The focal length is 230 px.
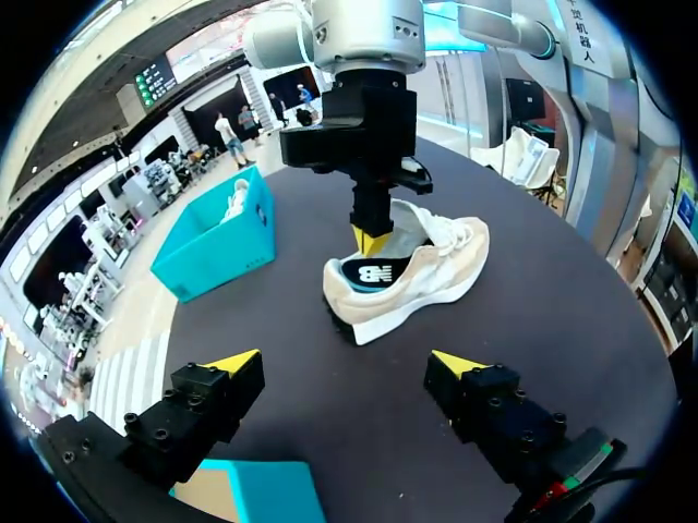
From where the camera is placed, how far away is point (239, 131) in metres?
5.731

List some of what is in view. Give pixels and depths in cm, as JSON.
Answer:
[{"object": "shoe", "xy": [431, 272], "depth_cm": 27.4}]

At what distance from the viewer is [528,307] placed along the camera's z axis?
266 mm

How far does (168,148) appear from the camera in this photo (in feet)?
15.592

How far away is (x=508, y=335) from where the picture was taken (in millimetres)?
254

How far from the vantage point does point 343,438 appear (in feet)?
0.751

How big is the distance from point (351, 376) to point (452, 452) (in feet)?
0.560

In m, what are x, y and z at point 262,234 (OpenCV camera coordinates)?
(-0.186, -0.071, 0.483)

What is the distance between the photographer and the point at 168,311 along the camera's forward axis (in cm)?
196.5

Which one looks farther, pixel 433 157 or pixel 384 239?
pixel 433 157

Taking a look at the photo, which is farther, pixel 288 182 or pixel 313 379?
pixel 288 182

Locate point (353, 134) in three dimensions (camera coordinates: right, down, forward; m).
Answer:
(0.005, -0.094, 0.145)

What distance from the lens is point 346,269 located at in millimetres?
278

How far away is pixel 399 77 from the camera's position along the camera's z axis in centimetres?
13.7

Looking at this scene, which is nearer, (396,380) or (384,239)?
(384,239)

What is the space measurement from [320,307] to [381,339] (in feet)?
0.395

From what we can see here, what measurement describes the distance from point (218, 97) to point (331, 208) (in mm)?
7564

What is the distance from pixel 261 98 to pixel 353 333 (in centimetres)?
775.3
